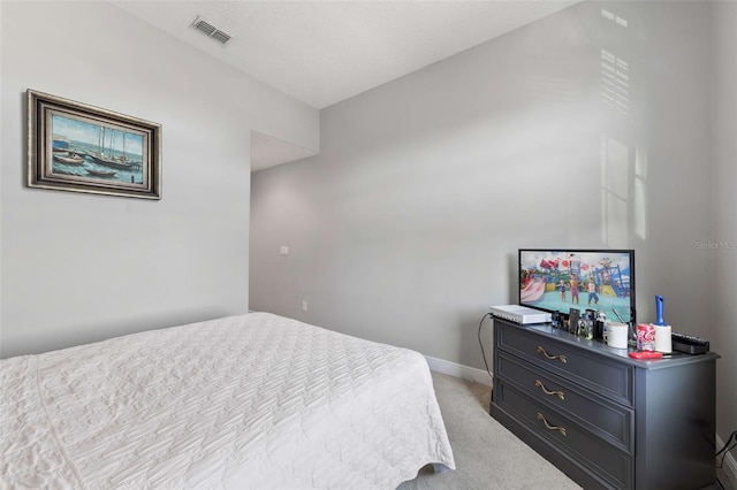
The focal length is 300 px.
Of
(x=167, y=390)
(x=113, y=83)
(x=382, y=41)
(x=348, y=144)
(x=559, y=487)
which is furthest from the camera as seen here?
(x=348, y=144)

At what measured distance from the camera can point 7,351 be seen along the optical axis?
1751 millimetres

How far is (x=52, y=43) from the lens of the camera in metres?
1.89

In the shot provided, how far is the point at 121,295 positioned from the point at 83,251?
14.6 inches

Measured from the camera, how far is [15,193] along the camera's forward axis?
1.77m

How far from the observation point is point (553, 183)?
7.32 feet

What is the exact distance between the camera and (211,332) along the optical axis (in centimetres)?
191

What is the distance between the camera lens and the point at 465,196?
105 inches

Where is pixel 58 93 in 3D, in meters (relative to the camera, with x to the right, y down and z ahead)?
(-1.95, -0.95, 1.91)

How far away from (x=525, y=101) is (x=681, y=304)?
5.55 feet

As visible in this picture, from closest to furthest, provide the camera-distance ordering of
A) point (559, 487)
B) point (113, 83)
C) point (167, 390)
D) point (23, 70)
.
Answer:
point (167, 390)
point (559, 487)
point (23, 70)
point (113, 83)

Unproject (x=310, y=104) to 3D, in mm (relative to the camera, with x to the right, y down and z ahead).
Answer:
(-689, -1670, 3590)

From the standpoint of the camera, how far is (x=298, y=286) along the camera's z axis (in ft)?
13.1

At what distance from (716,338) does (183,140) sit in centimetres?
374

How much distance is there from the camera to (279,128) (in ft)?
10.7

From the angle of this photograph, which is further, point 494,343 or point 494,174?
point 494,174

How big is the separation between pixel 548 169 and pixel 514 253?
2.21ft

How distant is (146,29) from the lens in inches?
89.9

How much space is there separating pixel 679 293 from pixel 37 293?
3811 mm

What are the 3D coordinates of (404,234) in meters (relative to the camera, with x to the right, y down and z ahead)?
(0.36, -0.11, 3.05)

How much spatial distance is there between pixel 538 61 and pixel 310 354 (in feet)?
8.65

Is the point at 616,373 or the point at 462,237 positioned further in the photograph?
the point at 462,237

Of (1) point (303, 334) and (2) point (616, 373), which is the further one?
(1) point (303, 334)
